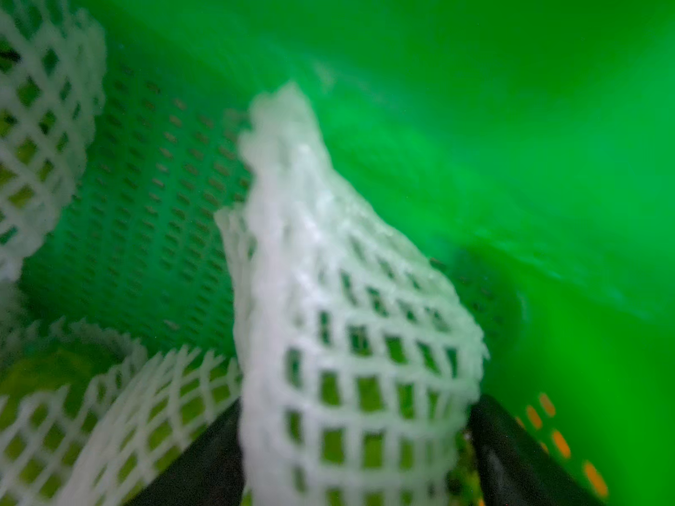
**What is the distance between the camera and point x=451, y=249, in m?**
0.109 meters

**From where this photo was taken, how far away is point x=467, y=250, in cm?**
10.8 centimeters

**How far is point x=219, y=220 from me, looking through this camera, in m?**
0.126 meters

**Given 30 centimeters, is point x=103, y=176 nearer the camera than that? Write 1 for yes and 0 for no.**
1

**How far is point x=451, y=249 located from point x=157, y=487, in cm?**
10.5 centimeters

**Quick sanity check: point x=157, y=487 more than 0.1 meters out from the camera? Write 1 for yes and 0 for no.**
0

